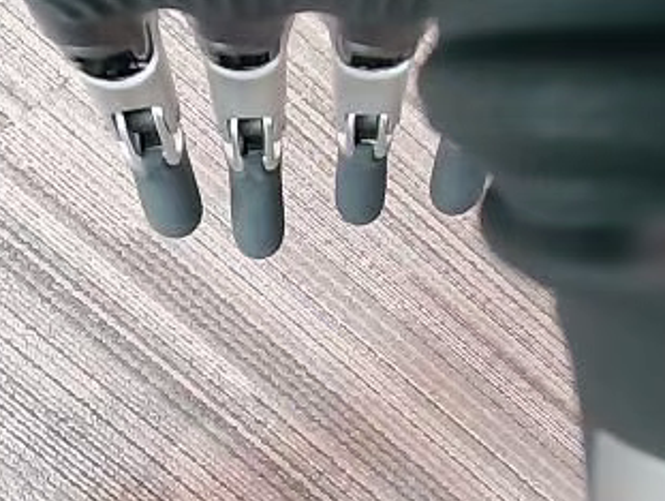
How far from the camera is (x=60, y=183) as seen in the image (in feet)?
1.412

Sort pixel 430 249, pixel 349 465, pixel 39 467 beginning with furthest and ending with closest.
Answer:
1. pixel 430 249
2. pixel 349 465
3. pixel 39 467

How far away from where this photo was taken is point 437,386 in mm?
464

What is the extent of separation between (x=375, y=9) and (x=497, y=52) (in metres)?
0.034

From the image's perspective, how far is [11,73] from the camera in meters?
0.445

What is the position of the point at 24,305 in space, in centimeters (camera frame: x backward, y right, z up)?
(-39.6, -19.4, -3.4)

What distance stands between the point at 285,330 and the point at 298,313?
16mm

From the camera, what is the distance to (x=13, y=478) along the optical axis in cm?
35.9

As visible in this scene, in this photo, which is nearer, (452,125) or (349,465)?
(452,125)

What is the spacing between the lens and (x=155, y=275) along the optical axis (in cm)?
42.9

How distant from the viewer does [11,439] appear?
0.366 m

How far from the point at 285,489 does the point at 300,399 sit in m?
0.060

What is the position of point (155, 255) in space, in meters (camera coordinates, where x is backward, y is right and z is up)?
(-0.434, -0.121, -0.004)

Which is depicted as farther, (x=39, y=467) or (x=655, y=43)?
(x=39, y=467)

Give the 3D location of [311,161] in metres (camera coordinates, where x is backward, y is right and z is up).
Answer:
(-0.501, -0.017, 0.066)

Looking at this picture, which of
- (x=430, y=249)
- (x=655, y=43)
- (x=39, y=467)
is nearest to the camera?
(x=655, y=43)

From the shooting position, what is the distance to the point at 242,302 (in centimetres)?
44.1

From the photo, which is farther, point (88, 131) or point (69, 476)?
point (88, 131)

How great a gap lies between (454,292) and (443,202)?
351 millimetres

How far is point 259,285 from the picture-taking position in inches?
17.71

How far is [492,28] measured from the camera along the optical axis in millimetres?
57

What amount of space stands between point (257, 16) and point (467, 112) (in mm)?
38
